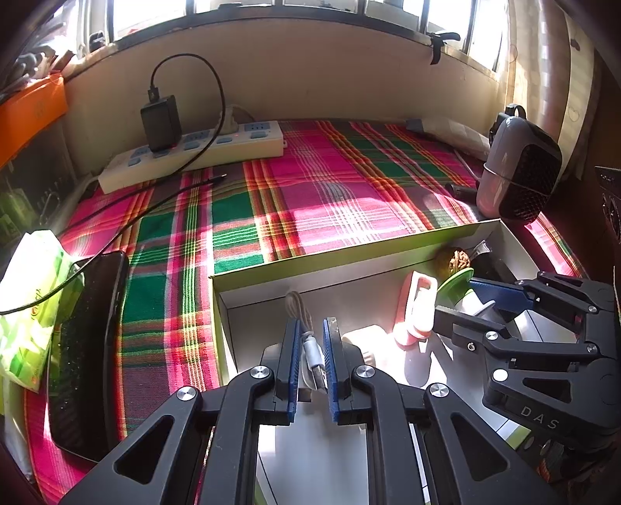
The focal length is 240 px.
Q1. In this picture, how far from the camera is point (143, 136)?
A1. Point (143, 136) appears at a camera distance of 28.5cm.

Q2. In terms of distance to the camera, which is greater: point (125, 330) or point (281, 163)?
A2. Seen from the camera, of point (125, 330) and point (281, 163) the further one is point (281, 163).

Q3. Is point (209, 211) more distant from the camera than 42cm? Reply YES or NO.
A3. NO

Q4. Please tell me the depth of point (227, 310) as seen from the camera.
A4. The camera is separated from point (227, 310) by 13.7cm.

